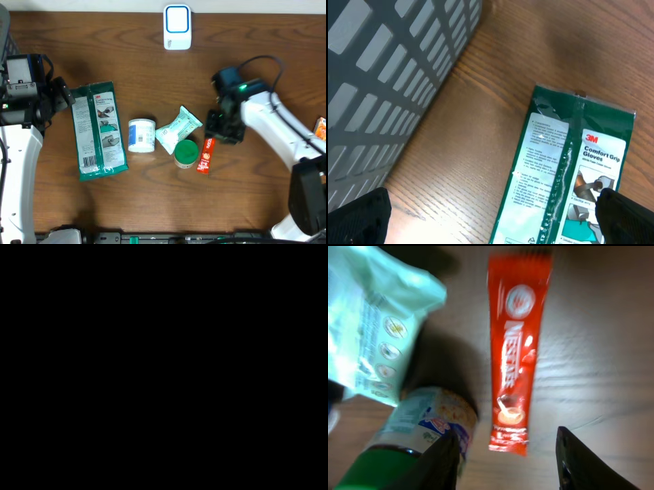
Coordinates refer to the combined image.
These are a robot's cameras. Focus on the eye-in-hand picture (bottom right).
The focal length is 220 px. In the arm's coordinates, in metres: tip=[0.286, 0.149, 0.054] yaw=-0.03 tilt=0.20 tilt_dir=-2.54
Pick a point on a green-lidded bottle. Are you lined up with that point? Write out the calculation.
Green-lidded bottle: at (418, 435)
Going straight down, the gripper lands at: (518, 374)
Gap right in the image ≈ -0.055 m
Gap up in the image ≈ -0.025 m
Image right, in the arm's axes = (cos(yaw), sin(yaw)) = (cos(-0.03), sin(-0.03)) = (1.000, -0.030)
Image up, in the arm's axes = (-sin(yaw), cos(yaw)) = (0.030, 1.000)
Move = gap right · image right + gap up · image up = -0.055 · (1.000, -0.030) + (-0.025) · (0.030, 1.000) = (-0.056, -0.023) m
Target = tip + move = (0.286, 0.149) + (-0.056, -0.023) = (0.230, 0.126) m
Distance to move = √((-0.056)² + (-0.023)²) = 0.061 m
Lined up (within 0.02 m)? 0.061 ≥ 0.02, so no
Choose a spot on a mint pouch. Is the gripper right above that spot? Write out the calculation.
Mint pouch: at (356, 320)
Going straight down, the gripper lands at: (518, 374)
Gap right in the image ≈ -0.088 m
Gap up in the image ≈ 0.037 m
Image right, in the arm's axes = (cos(yaw), sin(yaw)) = (cos(-0.03), sin(-0.03)) = (1.000, -0.030)
Image up, in the arm's axes = (-sin(yaw), cos(yaw)) = (0.030, 1.000)
Move = gap right · image right + gap up · image up = -0.088 · (1.000, -0.030) + 0.037 · (0.030, 1.000) = (-0.087, 0.040) m
Target = tip + move = (0.286, 0.149) + (-0.087, 0.040) = (0.199, 0.189) m
Distance to move = √((-0.087)² + 0.040²) = 0.096 m
Lined up (within 0.02 m)? 0.096 ≥ 0.02, so no
